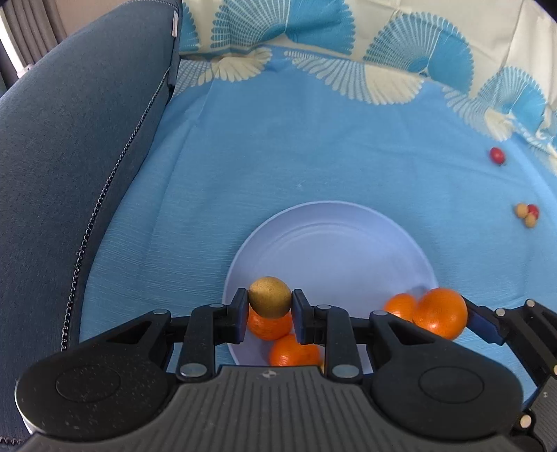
Of the two, the pale plate at [334, 229] and pixel [237, 65], which is closest to the camera? Answer in a sentence.
The pale plate at [334, 229] sits closer.
Roughly how far is the brown-yellow fruit at [269, 296] from the pale plate at [334, 229] in the actual scene, in metres? Tell me briefly.
roughly 0.133 meters
Next: pixel [256, 350] or the brown-yellow fruit at [269, 296], which is closer to the camera? Answer in a sentence.
I'd say the brown-yellow fruit at [269, 296].
Distance of pixel [372, 230] from the lens, in metres? Answer in a sentence.
It's about 0.241 meters away.
Say how far pixel [237, 65] is from pixel [491, 241]. Answer in metres. Tell me briefly.
Roughly 0.485 meters in a straight line.
What depth does the camera see pixel [88, 108] at, in metres? Tell me briefly.
Looks like 0.191 meters.
How far from the camera would you say pixel [491, 241] is, in metres? Answer in a sentence.
I'd estimate 0.257 meters.
Nearer to camera: pixel [308, 61], or pixel [186, 169]? Tell me briefly.
Pixel [186, 169], I think.
